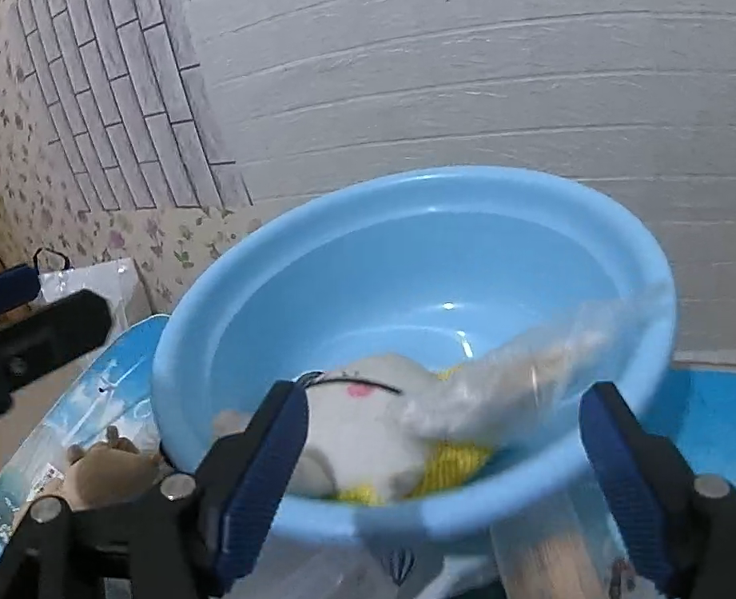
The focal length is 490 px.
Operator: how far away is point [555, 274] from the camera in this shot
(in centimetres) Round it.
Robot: 28cm
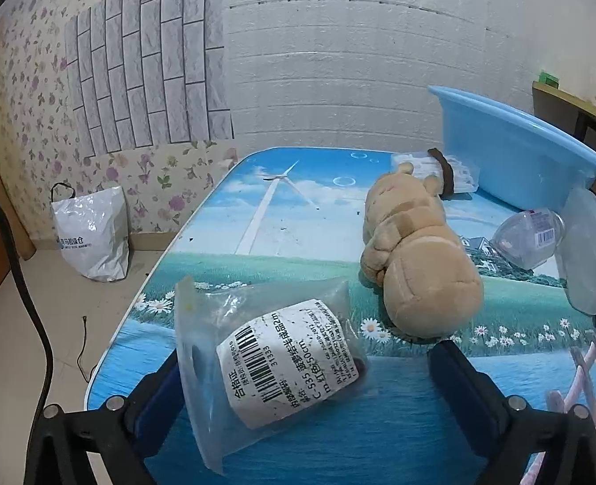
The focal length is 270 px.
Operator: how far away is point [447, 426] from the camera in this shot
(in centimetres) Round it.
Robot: 8cm
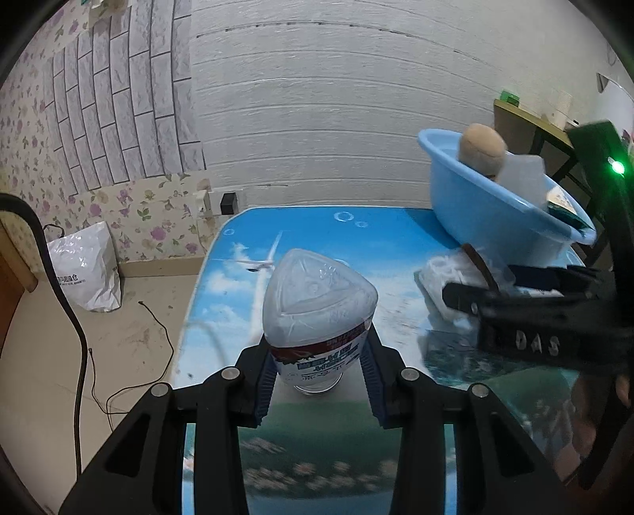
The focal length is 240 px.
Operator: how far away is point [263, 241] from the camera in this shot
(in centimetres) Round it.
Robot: 24cm
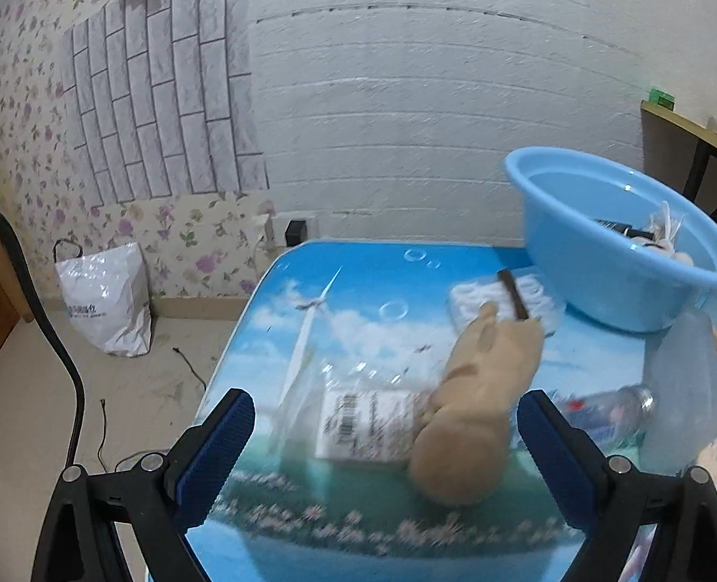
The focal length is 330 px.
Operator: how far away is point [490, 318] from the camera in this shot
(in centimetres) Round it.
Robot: 17cm
